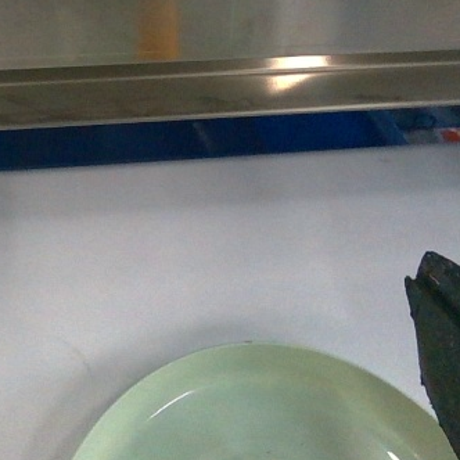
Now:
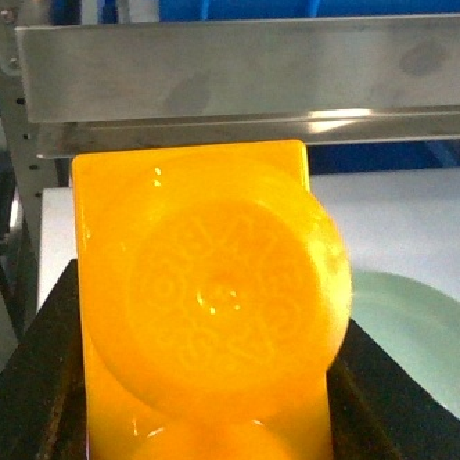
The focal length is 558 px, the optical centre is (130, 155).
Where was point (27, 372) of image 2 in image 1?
on the gripper
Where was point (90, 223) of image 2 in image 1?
moved
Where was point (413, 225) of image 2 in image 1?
[335, 236]
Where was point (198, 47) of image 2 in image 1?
out of view
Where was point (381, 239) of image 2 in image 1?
[286, 259]
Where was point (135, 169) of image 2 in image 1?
moved
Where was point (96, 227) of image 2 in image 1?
moved
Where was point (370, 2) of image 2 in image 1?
out of view
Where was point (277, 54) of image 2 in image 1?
out of view
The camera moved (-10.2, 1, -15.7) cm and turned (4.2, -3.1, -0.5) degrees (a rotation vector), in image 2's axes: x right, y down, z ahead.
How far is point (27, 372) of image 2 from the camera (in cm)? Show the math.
Match in image 1: it moves with the camera, so can't triangulate
Depth by eye ≈ 6.8 cm
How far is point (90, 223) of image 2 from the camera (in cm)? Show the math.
Match in image 1: it moved, so can't triangulate
Depth by eye ≈ 7.2 cm
